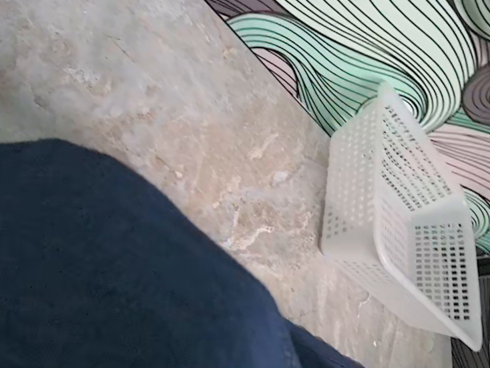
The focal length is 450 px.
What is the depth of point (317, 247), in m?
0.588
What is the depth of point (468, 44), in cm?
57.6
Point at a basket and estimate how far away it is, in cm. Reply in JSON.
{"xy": [398, 240], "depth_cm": 77.3}
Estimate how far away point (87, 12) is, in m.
0.396
